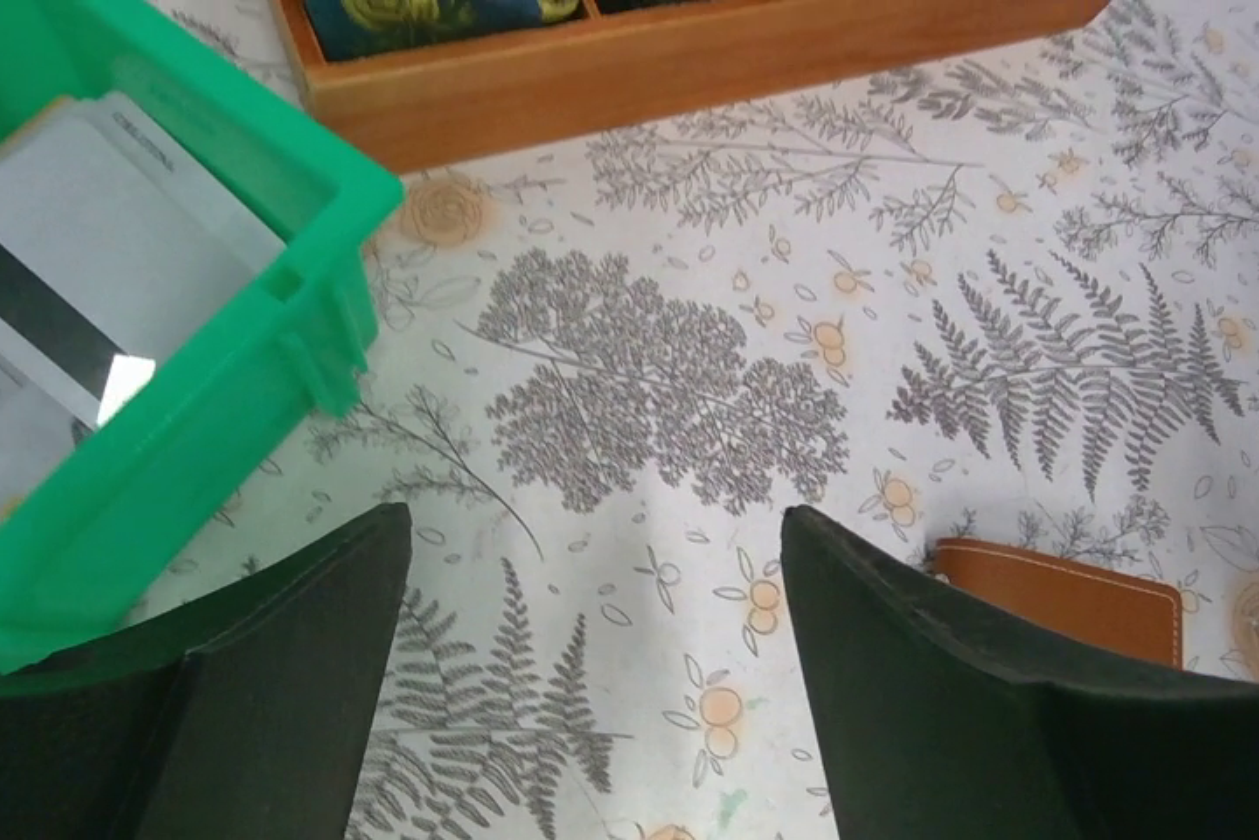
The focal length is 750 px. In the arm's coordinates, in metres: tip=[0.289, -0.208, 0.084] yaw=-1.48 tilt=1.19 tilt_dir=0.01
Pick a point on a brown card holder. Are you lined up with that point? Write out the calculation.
Brown card holder: pixel (1116, 611)
Where the gripper would land if lowered vertically: (550, 571)
Gap right in the picture ≈ 0.177 m
Gap up in the picture ≈ -0.011 m
Picture right, in the arm's axes = (cos(yaw), sin(yaw)) = (cos(-1.48), sin(-1.48)) = (0.091, -0.996)
Picture up, in the arm's axes = (-sin(yaw), cos(yaw)) = (0.996, 0.091)
Move = gap right * picture right + gap up * picture up = 0.177 * (0.091, -0.996) + (-0.011) * (0.996, 0.091) = (0.005, -0.177) m
New position = tip + move = (0.289, -0.208) + (0.005, -0.177) = (0.294, -0.385) m
Distance to move = sqrt(0.005^2 + (-0.177)^2) = 0.177 m
Lined up (within 0.02 m)? 0.177 >= 0.02, so no
